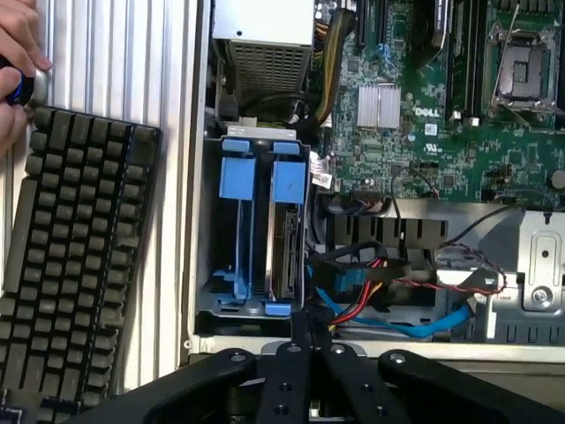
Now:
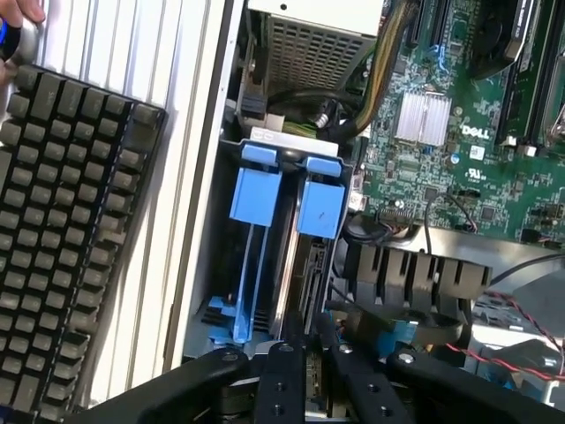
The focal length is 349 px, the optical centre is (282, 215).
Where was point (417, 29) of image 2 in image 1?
[362, 33]
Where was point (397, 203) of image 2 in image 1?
[367, 181]
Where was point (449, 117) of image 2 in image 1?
[401, 102]
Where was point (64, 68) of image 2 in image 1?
[71, 105]
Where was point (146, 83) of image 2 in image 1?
[141, 108]
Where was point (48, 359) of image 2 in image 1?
[85, 353]
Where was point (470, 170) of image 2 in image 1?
[427, 145]
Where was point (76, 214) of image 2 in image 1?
[95, 224]
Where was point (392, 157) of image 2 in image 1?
[357, 143]
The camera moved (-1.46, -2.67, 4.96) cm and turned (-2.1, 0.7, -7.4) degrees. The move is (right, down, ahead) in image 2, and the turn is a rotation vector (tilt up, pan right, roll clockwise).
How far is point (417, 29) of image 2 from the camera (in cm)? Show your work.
Match in image 1: (362, 33)
Lens distortion: small
Corrected for the turn = (362, 33) rotated by (2.1, -0.7, 7.4) degrees = (383, 29)
Shift in x = 383 - 417 = -34 px
Pixels from centre = 383 - 282 = 101 px
Depth = (focal length · move right - pixels from centre · move ahead) / shift = (349 · (-1.46) - 101 · 4.96) / (-34) = (-509.54 - 500.96) / (-34) = -1010.5 / (-34) = 29.7 cm
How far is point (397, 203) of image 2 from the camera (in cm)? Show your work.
Match in image 1: (367, 181)
Lens distortion: small
Corrected for the turn = (367, 181) rotated by (2.1, -0.7, 7.4) degrees = (367, 179)
Shift in x = 367 - 397 = -30 px
Pixels from centre = 367 - 282 = 85 px
Depth = (focal length · move right - pixels from centre · move ahead) / shift = (349 · (-1.46) - 85 · 4.96) / (-30) = (-509.54 - 421.6) / (-30) = -931.14 / (-30) = 31.0 cm
